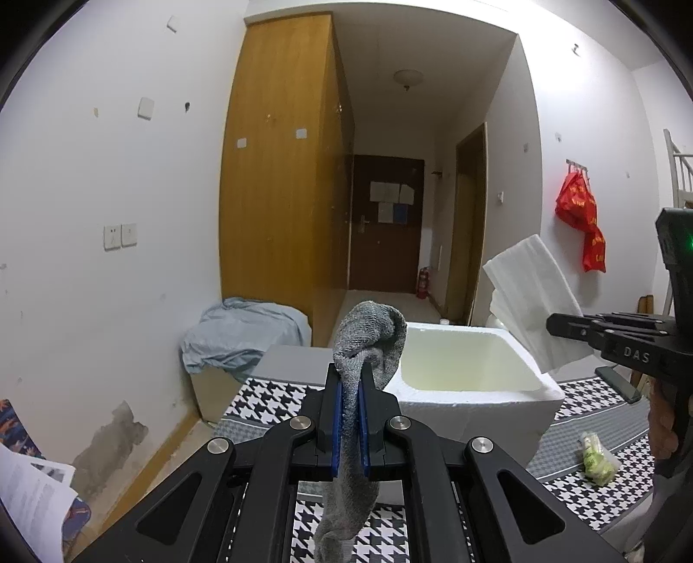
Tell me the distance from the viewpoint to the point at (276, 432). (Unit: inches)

I'd say 2.7 inches.

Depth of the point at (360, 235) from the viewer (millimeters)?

The depth is 3883 millimeters.

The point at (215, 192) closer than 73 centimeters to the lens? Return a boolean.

false

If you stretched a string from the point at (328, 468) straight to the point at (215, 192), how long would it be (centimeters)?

Estimated: 161.8 centimeters.

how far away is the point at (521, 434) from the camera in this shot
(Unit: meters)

The camera is 0.186 meters from the point at (521, 434).

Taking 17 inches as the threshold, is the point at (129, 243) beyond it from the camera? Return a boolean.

true

